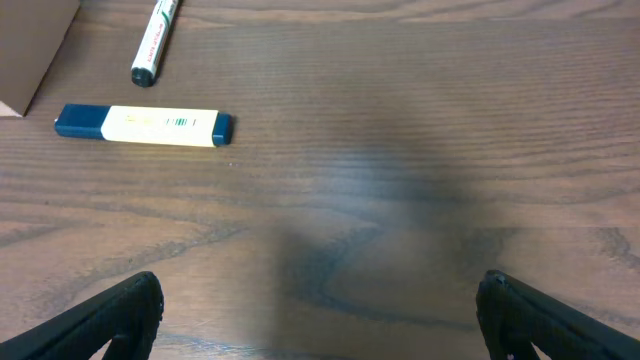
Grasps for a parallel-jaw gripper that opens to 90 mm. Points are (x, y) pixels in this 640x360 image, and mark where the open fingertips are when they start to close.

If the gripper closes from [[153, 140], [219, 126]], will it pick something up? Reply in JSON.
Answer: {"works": false, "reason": "too_narrow"}

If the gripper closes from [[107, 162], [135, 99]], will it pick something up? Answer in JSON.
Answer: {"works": true}

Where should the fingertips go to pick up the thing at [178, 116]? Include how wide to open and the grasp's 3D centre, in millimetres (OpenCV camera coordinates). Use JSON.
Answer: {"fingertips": [[136, 158], [157, 105]], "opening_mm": 45, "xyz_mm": [-118, -33, 225]}

